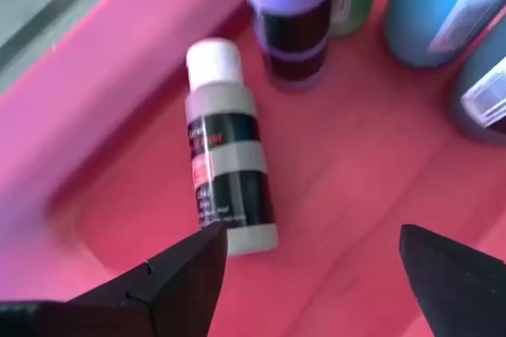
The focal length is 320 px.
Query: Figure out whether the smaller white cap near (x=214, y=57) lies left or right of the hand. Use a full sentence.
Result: For alignment with the smaller white cap near (x=214, y=57), the direction of travel is left.
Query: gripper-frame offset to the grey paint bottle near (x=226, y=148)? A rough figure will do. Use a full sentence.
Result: Measured from the fingertips in the gripper's frame, the grey paint bottle near (x=226, y=148) lies 4 centimeters left, 2 centimeters up and 4 centimeters forward.
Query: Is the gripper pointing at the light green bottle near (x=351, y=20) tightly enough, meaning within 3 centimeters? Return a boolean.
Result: False
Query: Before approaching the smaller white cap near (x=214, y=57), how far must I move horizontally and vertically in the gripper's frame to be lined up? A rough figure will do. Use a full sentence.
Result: Aligning the claw with the smaller white cap near (x=214, y=57) in the gripper's own frame takes 4 centimeters left and 6 centimeters up.
